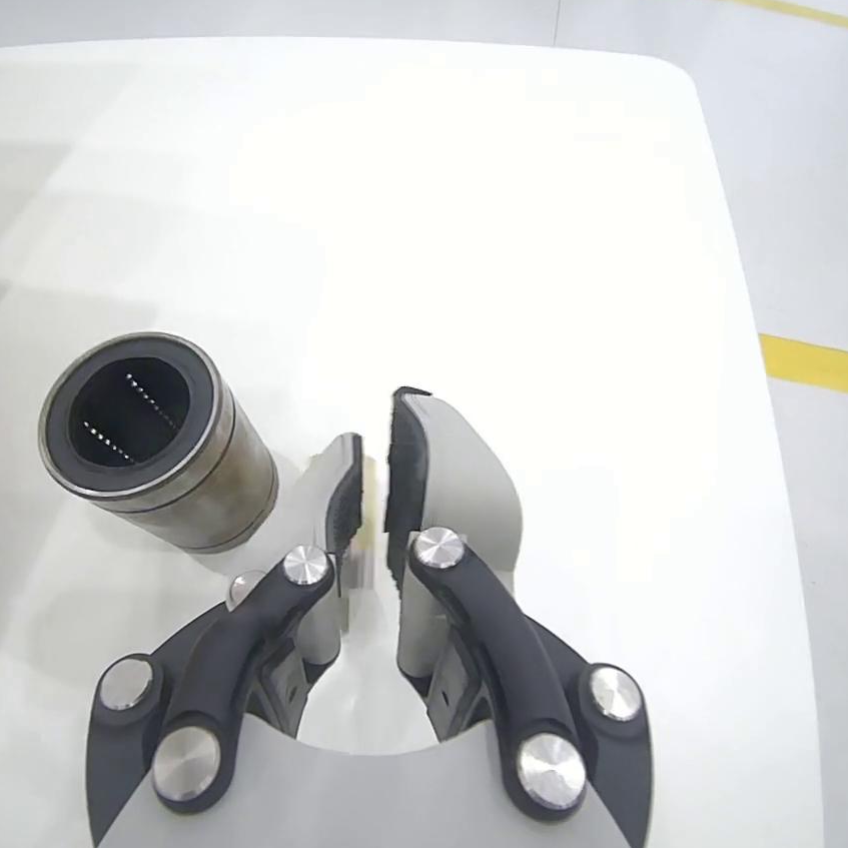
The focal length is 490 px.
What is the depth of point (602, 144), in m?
0.276
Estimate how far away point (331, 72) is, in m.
0.315
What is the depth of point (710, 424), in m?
0.200
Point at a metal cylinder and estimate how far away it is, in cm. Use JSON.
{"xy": [143, 429], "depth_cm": 16.1}
